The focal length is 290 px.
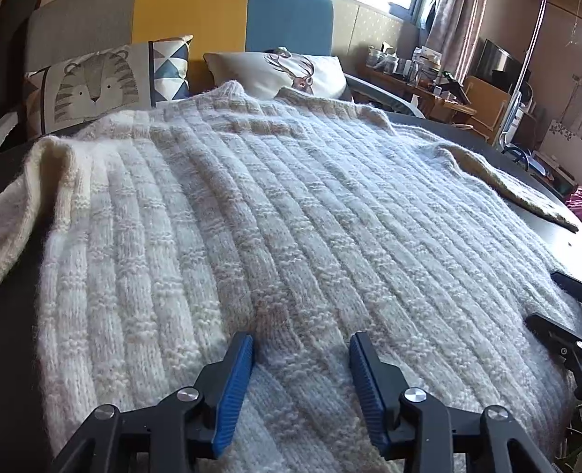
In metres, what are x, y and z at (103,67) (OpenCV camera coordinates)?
(-0.510, -0.475, 0.561)

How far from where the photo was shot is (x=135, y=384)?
0.311ft

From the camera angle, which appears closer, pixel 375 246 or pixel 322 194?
pixel 375 246

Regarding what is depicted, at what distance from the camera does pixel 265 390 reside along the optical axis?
0.106 metres

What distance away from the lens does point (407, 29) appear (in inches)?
52.74

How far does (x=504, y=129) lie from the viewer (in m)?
1.396

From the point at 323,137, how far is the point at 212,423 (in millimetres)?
319

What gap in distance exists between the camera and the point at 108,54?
561 mm

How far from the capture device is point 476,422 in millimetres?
60

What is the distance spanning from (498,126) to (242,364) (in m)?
2.454

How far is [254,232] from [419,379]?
0.399ft

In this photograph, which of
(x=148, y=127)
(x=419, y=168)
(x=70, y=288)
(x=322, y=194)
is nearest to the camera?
(x=70, y=288)

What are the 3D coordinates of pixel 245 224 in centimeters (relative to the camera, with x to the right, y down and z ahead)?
(-2.8, -0.8, 17.6)

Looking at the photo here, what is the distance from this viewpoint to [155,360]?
0.106 meters

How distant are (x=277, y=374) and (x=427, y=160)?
1.126 ft

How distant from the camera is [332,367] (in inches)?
4.41

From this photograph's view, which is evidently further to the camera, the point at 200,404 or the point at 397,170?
the point at 397,170

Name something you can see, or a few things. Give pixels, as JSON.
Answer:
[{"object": "cream cable-knit sweater", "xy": [259, 217]}]
